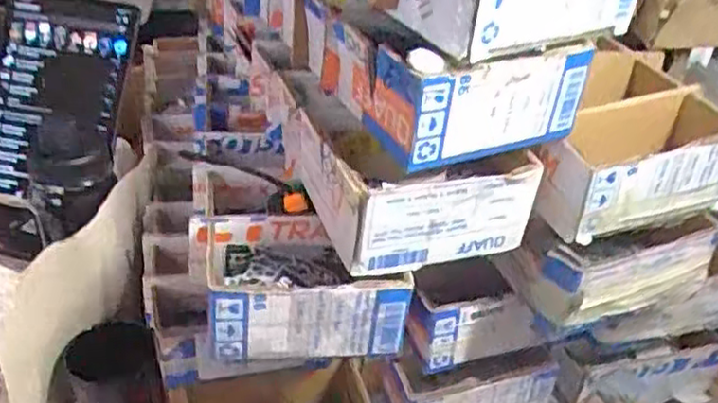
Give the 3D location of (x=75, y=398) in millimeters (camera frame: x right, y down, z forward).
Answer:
(-264, 184, 654)

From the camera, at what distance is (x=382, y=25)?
1.595ft

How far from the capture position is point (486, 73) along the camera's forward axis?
47.0 centimetres

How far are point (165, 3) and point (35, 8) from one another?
22.77 inches

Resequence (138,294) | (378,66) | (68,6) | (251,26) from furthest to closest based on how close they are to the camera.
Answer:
1. (68,6)
2. (251,26)
3. (138,294)
4. (378,66)

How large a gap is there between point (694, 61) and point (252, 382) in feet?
1.916

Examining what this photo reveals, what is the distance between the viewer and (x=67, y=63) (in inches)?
32.69

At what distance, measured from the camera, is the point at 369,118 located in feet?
1.790

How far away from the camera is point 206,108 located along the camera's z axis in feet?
2.550

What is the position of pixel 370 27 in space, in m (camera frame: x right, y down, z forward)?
(0.008, -0.121, 0.490)

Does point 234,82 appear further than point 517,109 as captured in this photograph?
Yes

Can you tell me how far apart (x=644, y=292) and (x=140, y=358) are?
44.7 cm

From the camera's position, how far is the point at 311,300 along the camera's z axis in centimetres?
51.7

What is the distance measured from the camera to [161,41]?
3.496 ft

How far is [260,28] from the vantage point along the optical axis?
68.9cm

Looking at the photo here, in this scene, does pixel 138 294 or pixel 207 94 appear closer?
pixel 138 294

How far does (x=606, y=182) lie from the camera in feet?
1.736

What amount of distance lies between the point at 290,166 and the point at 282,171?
0.021 m

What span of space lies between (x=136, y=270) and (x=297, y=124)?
0.208 meters

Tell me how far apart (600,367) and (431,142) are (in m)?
0.336

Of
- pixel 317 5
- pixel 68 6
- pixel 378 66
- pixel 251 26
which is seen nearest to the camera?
pixel 378 66

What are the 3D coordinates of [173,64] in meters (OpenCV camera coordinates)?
(-0.289, -0.214, 1.096)

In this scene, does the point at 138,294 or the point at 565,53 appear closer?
the point at 565,53
